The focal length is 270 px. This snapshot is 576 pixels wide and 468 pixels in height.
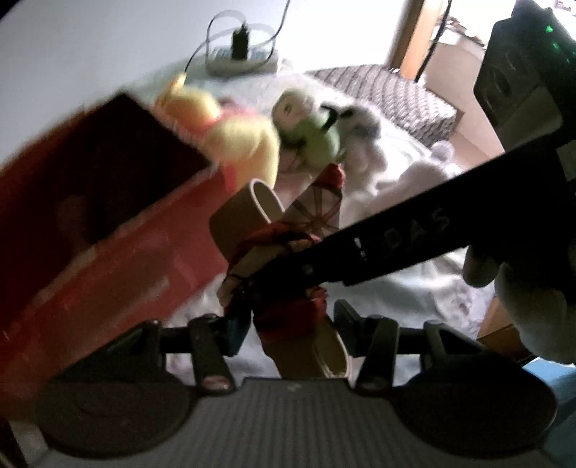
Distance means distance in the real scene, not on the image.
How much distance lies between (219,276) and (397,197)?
9.05 inches

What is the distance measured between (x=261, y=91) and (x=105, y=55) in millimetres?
389

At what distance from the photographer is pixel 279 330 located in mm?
126

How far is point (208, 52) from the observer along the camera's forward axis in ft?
1.86

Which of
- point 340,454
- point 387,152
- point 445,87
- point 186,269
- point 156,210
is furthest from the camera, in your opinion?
point 445,87

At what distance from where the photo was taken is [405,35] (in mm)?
999

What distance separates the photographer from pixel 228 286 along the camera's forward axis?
5.54 inches

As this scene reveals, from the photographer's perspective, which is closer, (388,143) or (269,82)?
(388,143)

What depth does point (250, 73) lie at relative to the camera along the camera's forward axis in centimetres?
53.6

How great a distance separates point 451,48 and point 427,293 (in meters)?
2.36

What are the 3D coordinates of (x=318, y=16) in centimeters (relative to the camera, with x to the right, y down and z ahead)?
(7.7, -77.6, 68.8)

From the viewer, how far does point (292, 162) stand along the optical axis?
1.158 feet

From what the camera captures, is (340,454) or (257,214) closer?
(340,454)

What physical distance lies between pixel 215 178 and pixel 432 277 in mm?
274

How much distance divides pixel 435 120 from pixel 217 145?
994 mm

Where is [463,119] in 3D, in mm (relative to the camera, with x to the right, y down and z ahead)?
(1485, -1067, 1859)

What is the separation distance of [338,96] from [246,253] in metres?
0.52

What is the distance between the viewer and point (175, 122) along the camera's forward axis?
0.741ft

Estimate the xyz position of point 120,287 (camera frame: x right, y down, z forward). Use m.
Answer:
(-0.116, 0.032, 0.147)

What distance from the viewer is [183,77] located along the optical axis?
9.72 inches

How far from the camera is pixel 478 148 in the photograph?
1.91 meters

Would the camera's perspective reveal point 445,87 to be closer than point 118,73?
No

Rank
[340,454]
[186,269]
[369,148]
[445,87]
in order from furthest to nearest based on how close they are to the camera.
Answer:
[445,87], [369,148], [186,269], [340,454]
